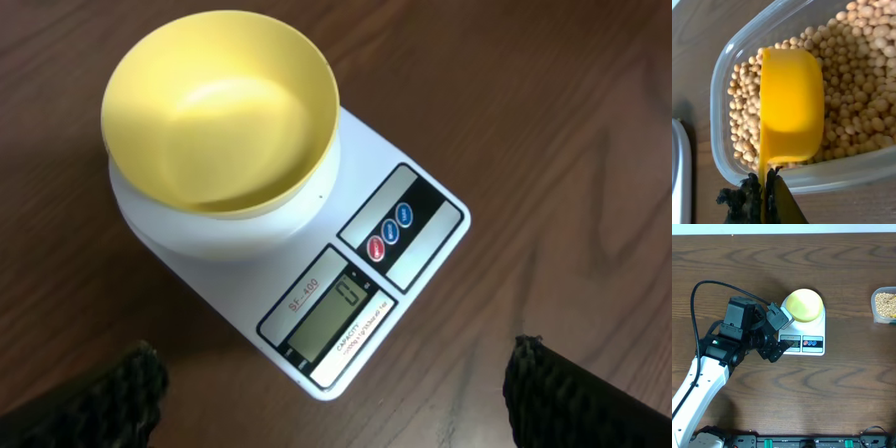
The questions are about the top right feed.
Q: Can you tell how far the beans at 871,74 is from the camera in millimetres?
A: 150 mm
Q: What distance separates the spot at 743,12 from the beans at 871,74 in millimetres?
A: 225 mm
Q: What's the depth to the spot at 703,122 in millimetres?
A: 331 mm
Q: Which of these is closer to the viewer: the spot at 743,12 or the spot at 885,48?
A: the spot at 885,48
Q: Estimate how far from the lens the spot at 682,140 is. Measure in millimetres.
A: 324 mm
